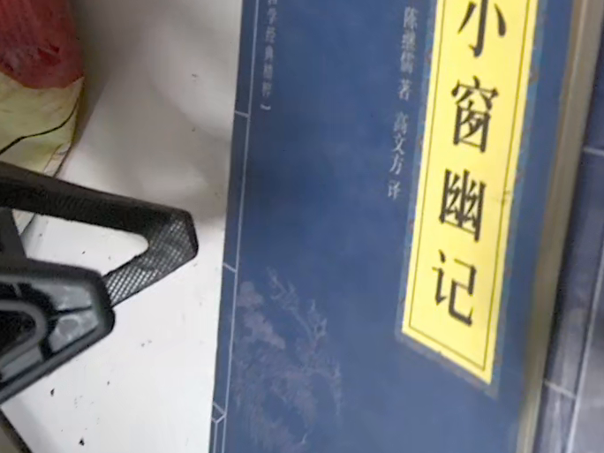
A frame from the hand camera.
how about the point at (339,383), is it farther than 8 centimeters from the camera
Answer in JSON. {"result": true}
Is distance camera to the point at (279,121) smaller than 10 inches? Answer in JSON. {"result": true}
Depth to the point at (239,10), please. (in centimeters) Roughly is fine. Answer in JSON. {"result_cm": 22}
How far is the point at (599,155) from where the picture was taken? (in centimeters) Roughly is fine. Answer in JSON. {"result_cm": 11}
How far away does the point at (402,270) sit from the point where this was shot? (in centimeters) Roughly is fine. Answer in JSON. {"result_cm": 16}
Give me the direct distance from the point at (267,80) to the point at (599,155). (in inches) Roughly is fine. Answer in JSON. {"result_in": 5}
